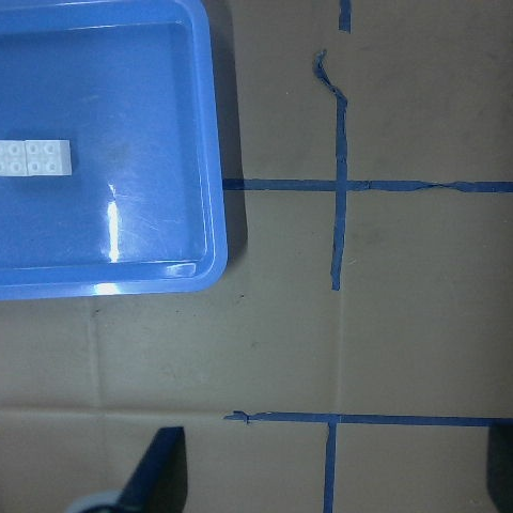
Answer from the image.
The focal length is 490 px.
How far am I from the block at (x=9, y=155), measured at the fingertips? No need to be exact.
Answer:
42 cm.
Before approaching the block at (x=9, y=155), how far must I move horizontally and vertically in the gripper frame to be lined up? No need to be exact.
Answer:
27 cm left and 12 cm up.
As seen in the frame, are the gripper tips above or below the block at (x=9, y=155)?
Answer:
Below.
